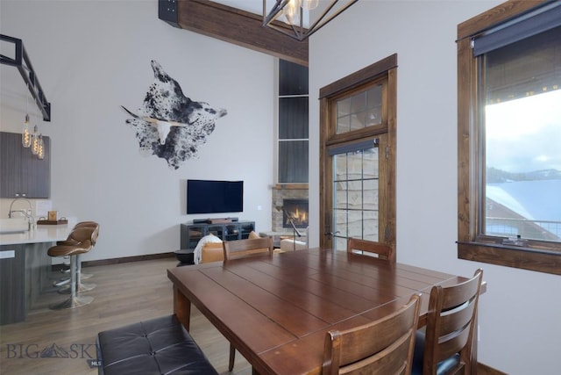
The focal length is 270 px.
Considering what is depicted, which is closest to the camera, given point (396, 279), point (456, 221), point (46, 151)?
point (396, 279)

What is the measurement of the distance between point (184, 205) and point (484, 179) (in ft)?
18.1

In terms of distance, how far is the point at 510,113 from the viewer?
1898 millimetres

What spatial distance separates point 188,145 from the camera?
6184mm

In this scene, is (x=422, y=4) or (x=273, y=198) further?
(x=273, y=198)

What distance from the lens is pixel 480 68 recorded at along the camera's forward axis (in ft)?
6.51

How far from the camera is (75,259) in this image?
140 inches

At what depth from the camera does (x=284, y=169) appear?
287 inches

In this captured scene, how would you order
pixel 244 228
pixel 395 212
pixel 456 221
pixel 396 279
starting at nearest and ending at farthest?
pixel 396 279 → pixel 456 221 → pixel 395 212 → pixel 244 228

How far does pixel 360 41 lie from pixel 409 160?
140 centimetres

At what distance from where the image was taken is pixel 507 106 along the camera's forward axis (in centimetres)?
191

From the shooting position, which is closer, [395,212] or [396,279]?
[396,279]

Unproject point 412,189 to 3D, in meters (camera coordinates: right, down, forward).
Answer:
(1.15, 0.02, 2.36)

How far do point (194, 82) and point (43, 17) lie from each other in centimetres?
270

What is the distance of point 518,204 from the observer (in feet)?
6.07

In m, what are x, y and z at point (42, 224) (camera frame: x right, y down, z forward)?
(-3.47, 0.54, 3.96)

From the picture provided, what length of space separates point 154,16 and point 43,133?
3.17m

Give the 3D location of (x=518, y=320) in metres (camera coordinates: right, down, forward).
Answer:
(1.54, 0.86, 1.76)

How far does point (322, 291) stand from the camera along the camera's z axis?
4.46 ft

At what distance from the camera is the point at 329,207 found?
10.6ft

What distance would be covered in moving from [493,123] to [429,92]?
521 millimetres

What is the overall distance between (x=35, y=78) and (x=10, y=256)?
2.56 m

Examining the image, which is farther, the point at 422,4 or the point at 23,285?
the point at 23,285
